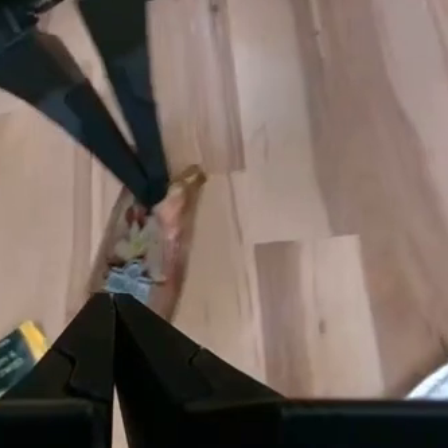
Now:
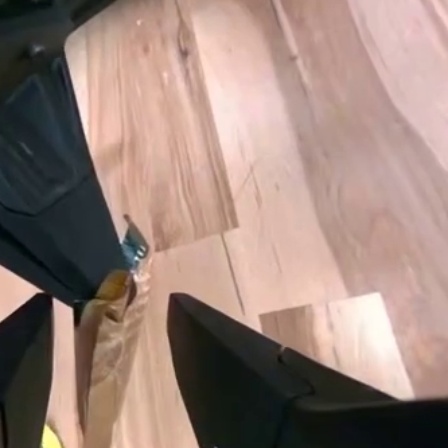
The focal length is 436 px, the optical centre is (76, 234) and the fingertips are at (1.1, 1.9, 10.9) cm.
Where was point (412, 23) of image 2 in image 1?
[419, 24]
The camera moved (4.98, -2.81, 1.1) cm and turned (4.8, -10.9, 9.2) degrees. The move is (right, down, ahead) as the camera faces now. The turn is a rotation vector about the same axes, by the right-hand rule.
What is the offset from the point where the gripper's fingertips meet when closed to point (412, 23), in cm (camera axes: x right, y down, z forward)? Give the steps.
Match in image 1: (419, 24)
Lens distortion: small
With the camera's turn undone = (419, 24) rotated by (-4.8, 10.9, -9.2) degrees = (513, -31)
Shift in x = 513 − 412 = 101 px
Pixels from centre = 513 − 76 = 437 px
Depth = (focal length × move right − pixels from centre × move ahead) / shift = (436 × 4.98 − 437 × 1.1) / 101 = (2171.28 − 480.7) / 101 = 1690.58 / 101 = 16.7 cm
Right of the camera ≈ 13.0 cm
Down from the camera ≈ -8.2 cm
Offset = (right, down, depth) − fingertips = (13.0, -8.2, 16.7) − (1.1, 1.9, 10.9) = (11.9, -10.1, 5.8) cm
Is that point where the fingertips would close? no
